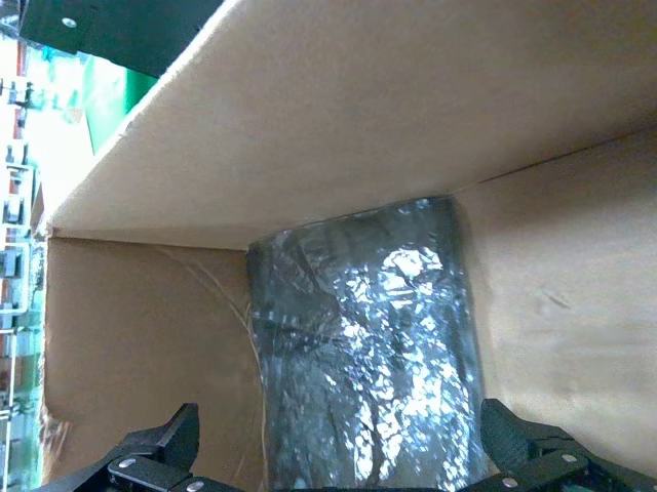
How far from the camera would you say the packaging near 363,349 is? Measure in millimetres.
233 millimetres
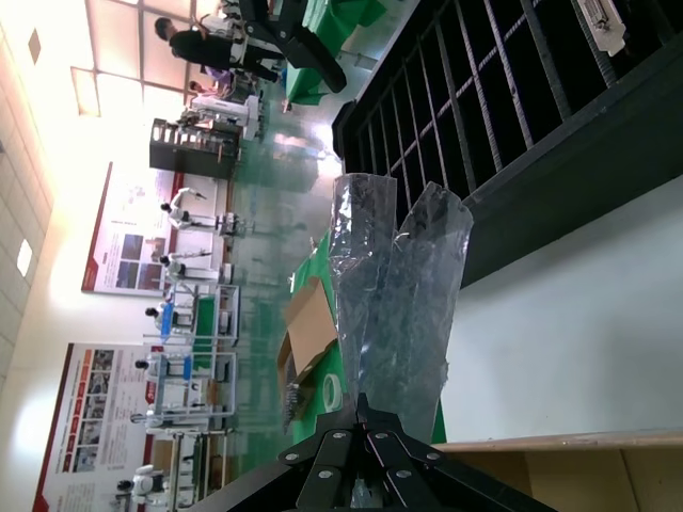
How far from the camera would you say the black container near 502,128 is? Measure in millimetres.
428 millimetres
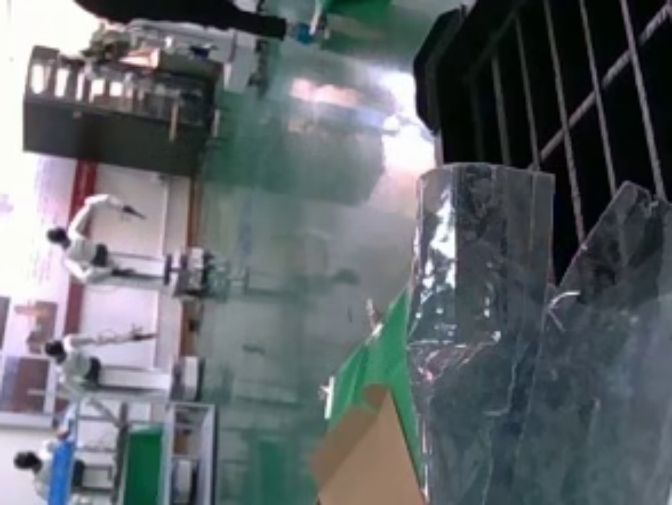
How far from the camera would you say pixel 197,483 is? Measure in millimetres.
6759 millimetres
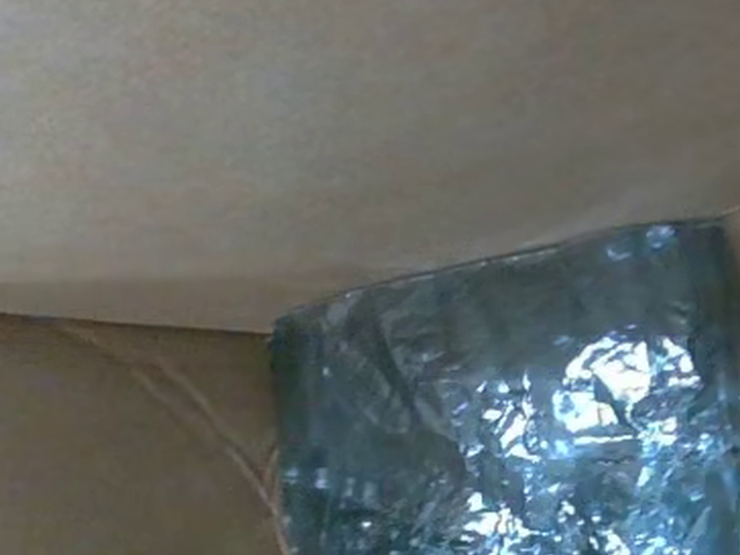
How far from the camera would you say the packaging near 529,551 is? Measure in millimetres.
195 millimetres
